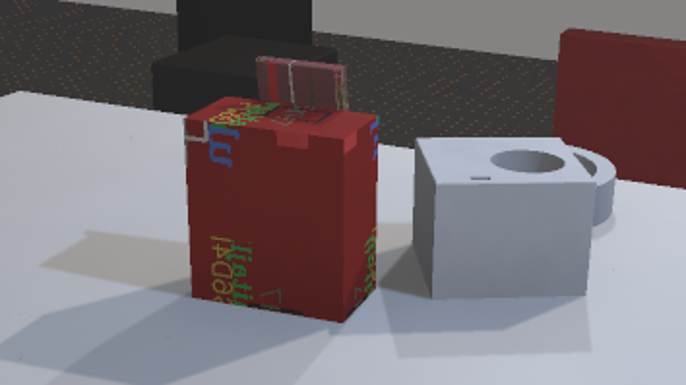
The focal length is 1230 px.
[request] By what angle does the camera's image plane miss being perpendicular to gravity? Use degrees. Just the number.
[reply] 71
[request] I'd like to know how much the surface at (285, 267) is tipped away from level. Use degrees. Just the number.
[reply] 90
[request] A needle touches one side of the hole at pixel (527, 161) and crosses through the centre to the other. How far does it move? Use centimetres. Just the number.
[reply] 3.7
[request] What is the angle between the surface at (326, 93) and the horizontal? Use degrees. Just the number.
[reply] 79
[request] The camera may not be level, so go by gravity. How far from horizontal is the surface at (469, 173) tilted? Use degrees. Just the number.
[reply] 1
